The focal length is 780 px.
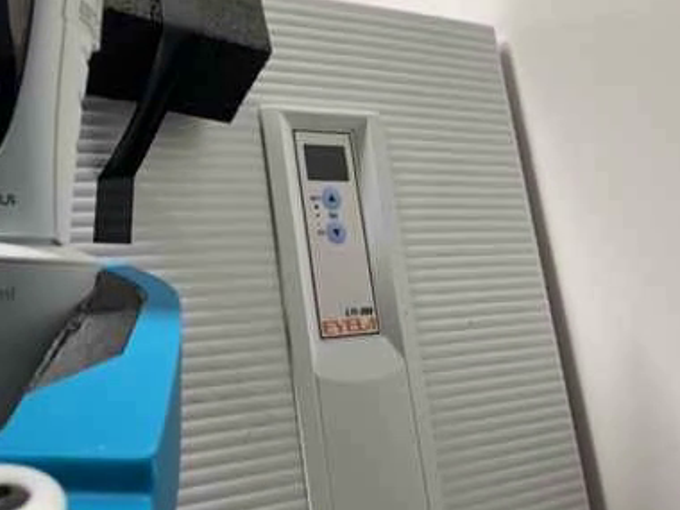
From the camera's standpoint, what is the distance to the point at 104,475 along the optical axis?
0.236 feet

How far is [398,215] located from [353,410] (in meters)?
0.118

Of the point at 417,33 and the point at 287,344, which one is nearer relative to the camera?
the point at 287,344

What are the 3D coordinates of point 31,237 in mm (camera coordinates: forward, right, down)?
(113, -46, -3)

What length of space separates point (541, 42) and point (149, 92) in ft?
0.997

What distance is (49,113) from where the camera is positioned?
0.362 ft

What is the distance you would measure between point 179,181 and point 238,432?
12.8 cm

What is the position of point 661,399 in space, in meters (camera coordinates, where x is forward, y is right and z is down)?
(0.479, 0.181, 0.082)

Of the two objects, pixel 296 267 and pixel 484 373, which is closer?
pixel 296 267

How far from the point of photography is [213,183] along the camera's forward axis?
400 mm

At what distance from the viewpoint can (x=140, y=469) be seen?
7.2 cm

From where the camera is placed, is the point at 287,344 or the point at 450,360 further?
the point at 450,360

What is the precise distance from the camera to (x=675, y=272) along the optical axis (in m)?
0.468

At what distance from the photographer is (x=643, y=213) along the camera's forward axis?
18.90 inches

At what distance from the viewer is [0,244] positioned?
11.2 centimetres

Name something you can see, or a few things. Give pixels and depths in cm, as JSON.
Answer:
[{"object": "pipette", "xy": [18, 54], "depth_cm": 10.6}]

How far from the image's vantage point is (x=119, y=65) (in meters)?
0.337

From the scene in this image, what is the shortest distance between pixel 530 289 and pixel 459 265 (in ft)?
0.194
